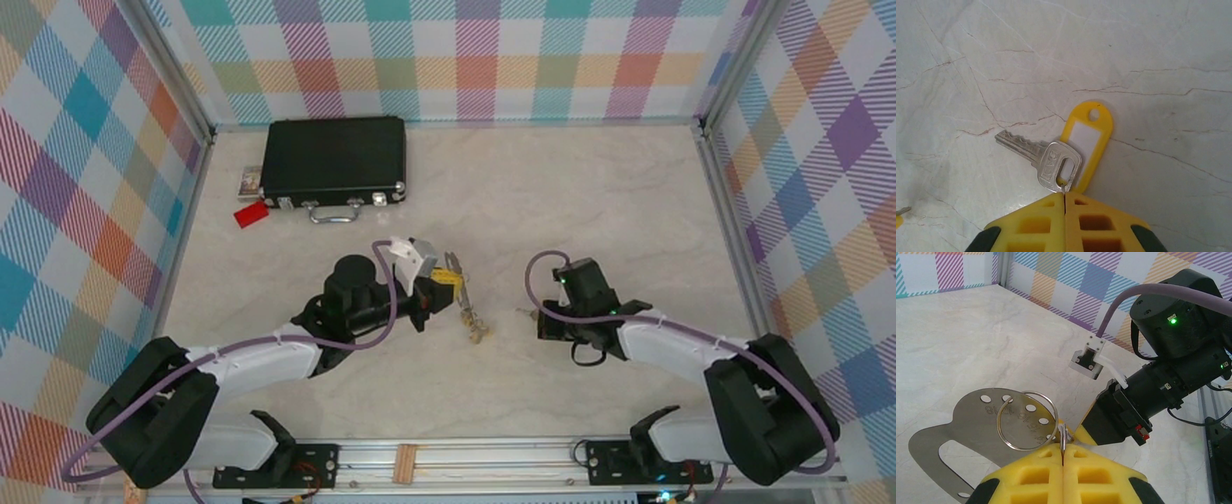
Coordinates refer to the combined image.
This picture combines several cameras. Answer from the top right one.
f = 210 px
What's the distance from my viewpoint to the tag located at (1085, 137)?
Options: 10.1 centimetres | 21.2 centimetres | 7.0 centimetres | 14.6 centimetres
10.1 centimetres

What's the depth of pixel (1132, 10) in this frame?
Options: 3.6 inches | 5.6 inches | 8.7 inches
3.6 inches

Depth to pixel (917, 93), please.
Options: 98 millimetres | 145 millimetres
145 millimetres

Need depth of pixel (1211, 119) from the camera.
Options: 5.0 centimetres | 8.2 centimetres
8.2 centimetres

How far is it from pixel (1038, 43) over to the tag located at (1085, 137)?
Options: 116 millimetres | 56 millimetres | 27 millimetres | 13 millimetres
56 millimetres

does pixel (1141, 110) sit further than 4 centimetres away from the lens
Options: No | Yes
Yes

